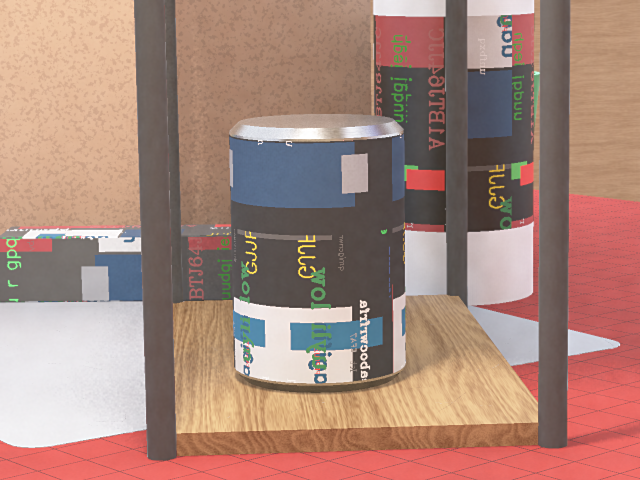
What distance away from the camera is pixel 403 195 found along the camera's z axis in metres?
0.774

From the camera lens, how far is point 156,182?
679 mm

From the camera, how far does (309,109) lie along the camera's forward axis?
1.070 metres

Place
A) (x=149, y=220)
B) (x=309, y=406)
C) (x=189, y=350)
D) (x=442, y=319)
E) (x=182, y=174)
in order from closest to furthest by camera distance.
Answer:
(x=149, y=220) → (x=309, y=406) → (x=189, y=350) → (x=442, y=319) → (x=182, y=174)

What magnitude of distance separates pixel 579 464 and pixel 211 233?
1.231 feet

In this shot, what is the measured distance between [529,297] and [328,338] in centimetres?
28.1

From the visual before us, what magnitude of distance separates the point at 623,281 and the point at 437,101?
170mm

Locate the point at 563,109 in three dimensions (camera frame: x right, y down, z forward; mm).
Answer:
(91, -49, 685)

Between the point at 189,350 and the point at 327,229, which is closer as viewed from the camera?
the point at 327,229

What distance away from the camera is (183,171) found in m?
1.067

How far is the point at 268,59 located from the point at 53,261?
0.568 ft

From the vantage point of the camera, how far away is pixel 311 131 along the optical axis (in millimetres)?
743

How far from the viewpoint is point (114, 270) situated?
1011mm

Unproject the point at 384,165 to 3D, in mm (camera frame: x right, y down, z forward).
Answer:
(27, -31, 755)

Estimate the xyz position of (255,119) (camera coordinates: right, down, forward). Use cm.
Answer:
(-2.8, -5.2, 78.6)

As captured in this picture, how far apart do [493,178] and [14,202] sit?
0.281 m

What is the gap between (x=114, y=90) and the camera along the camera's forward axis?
3.465 ft

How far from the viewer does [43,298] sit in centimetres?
101.4

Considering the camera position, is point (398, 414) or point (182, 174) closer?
point (398, 414)

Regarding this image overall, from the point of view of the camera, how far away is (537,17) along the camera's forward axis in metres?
3.964

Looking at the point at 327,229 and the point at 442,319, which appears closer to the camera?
the point at 327,229

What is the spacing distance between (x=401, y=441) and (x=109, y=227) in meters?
0.377

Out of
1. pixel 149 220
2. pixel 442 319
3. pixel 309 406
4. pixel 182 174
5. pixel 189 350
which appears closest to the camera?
pixel 149 220
